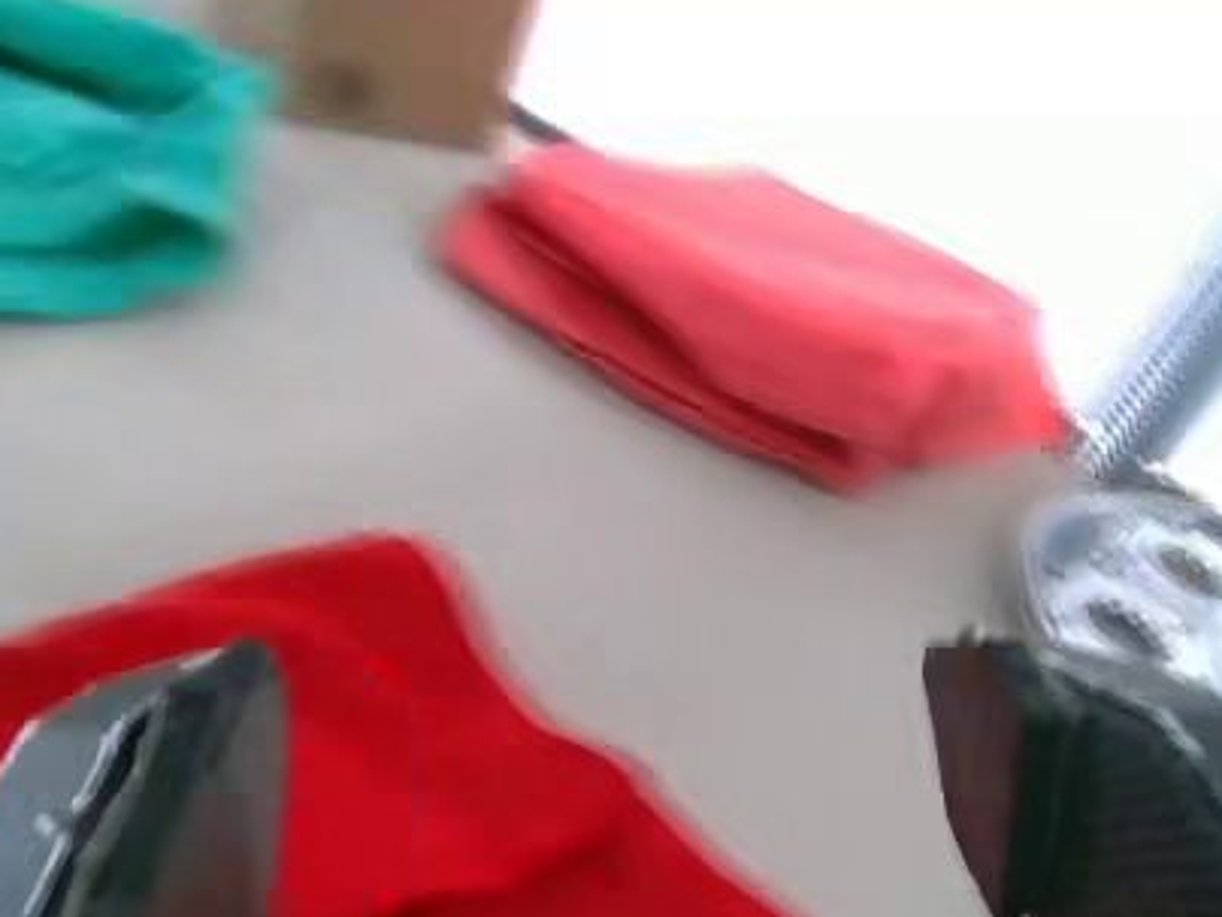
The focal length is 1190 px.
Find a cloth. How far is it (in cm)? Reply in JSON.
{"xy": [787, 325], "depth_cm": 38.9}
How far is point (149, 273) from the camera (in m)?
0.324
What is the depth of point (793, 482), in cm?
36.2
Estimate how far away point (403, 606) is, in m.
0.253
